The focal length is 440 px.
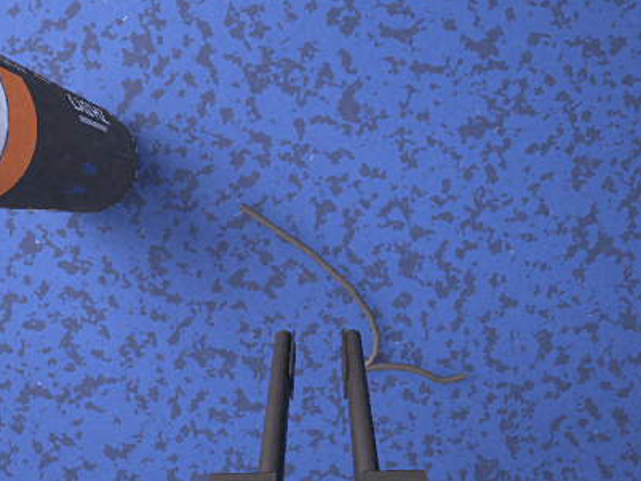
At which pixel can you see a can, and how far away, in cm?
(13, 135), 17.1 cm

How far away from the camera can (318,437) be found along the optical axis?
11.40 inches

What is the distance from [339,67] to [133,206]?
15.7cm

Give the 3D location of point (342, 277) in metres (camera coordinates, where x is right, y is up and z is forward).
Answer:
(0.014, -0.024, 0.282)

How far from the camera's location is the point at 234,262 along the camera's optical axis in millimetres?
286

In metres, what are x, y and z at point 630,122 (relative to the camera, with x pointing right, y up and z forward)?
(0.196, 0.074, 0.281)

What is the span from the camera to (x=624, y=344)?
0.28m

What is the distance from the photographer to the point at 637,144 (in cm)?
28.1

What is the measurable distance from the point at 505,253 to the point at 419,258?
0.06m

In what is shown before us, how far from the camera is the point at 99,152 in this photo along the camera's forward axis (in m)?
0.23

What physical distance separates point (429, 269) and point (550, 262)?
0.259 ft

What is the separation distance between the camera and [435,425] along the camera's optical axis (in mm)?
288

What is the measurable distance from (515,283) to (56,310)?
0.979ft

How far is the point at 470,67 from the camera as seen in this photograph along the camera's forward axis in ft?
0.92

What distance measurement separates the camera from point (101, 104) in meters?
0.28
